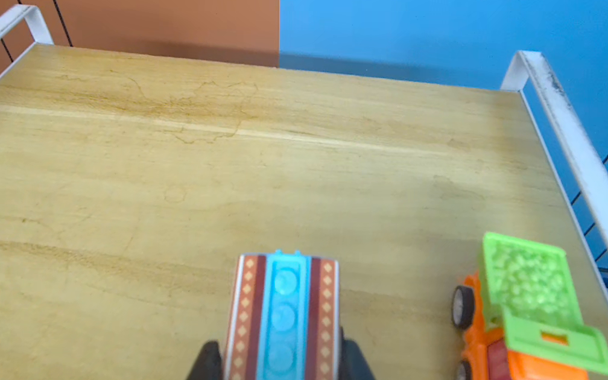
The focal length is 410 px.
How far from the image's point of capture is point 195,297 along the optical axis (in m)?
0.150

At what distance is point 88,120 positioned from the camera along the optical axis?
198 mm

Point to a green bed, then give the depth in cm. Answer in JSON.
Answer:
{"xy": [524, 344], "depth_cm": 11.4}

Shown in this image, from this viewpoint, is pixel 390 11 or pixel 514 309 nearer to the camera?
pixel 514 309

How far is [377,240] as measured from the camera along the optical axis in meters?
0.168

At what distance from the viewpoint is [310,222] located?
0.171 m

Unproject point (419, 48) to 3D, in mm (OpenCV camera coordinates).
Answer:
(97, -114, 338)

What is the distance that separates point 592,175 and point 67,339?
196 millimetres

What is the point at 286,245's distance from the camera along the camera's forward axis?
0.539ft

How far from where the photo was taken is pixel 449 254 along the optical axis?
167mm

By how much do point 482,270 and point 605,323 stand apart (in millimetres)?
53

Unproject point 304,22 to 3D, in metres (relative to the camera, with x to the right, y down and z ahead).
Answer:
(0.000, -0.133, 0.327)

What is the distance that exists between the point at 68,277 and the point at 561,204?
202 mm

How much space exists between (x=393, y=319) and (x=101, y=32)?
34.6 centimetres

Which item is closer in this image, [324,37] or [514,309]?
[514,309]

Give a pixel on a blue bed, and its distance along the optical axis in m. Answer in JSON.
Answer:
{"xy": [284, 312], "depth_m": 0.093}

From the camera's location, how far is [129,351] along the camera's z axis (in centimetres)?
13.9

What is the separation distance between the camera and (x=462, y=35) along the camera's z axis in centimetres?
32.6

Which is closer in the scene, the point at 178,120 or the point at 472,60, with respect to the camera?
the point at 178,120
